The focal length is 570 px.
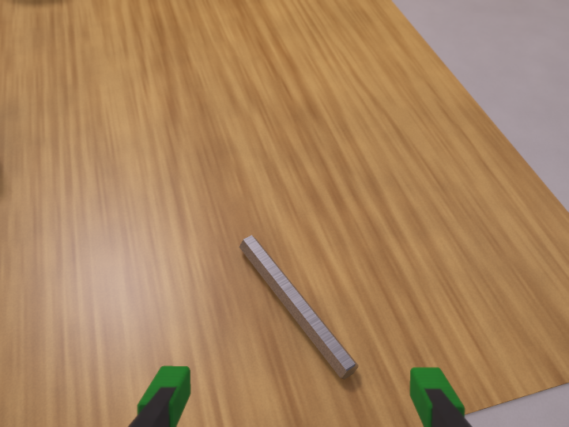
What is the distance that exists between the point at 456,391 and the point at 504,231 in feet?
0.281

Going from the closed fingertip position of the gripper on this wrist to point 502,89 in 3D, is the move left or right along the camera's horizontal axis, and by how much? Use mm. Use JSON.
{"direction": "right", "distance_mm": 124}

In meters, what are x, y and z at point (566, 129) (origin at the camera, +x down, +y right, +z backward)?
(-0.046, 0.155, -0.311)

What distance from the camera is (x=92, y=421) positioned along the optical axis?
7.75 inches

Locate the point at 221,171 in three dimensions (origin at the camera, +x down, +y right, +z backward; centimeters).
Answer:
(-2.1, -3.1, -28.0)

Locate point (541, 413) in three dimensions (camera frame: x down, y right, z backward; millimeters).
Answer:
(72, 93, -204)

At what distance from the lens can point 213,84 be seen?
327 millimetres

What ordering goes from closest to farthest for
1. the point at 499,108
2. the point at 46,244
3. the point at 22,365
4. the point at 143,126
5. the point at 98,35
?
the point at 22,365 < the point at 46,244 < the point at 143,126 < the point at 499,108 < the point at 98,35

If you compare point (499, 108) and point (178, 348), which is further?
point (499, 108)

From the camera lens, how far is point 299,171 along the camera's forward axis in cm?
28.2

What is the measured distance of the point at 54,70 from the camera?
1.088 ft

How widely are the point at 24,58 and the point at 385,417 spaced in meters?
0.288

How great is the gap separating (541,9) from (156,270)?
32.8 centimetres

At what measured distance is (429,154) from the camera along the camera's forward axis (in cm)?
29.3

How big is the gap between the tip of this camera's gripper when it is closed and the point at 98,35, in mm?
290

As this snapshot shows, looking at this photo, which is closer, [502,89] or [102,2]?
[502,89]

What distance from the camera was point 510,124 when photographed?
31.2 centimetres

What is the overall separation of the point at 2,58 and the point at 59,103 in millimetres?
60

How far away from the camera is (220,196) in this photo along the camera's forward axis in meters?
0.269

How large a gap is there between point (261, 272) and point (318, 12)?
22.2cm

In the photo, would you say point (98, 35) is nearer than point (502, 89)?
No

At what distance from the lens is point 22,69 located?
0.332 meters

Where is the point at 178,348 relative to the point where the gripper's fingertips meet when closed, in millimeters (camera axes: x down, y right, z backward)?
(9, -44, -72)

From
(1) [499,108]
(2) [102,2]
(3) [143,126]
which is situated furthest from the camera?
(2) [102,2]

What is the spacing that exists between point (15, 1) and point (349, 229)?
0.288m

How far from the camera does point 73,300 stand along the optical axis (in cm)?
22.9
